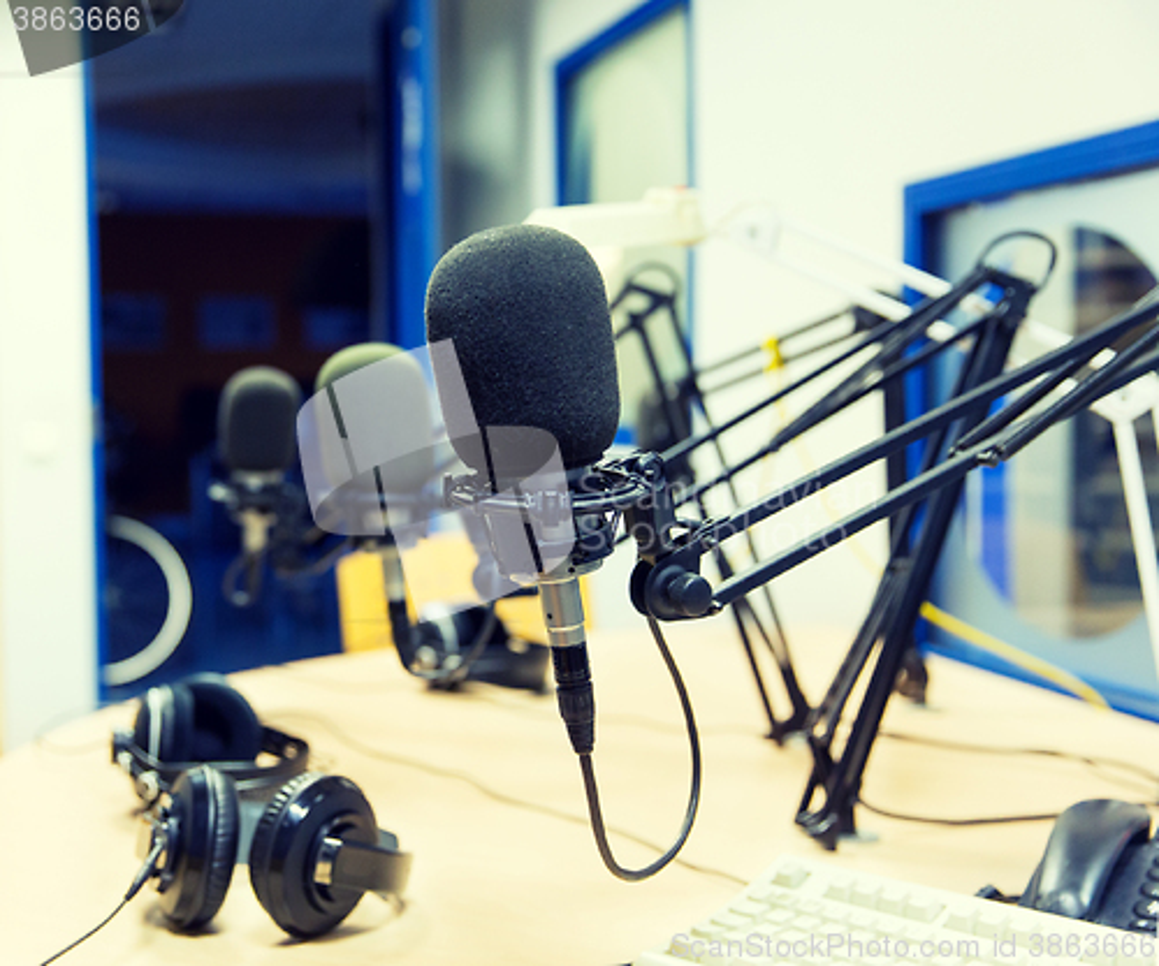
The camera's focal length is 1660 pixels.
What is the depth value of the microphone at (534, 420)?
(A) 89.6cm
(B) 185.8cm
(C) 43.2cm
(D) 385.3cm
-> A
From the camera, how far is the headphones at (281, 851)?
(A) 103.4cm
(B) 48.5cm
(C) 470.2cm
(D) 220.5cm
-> A
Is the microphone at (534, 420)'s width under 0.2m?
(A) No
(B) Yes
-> B
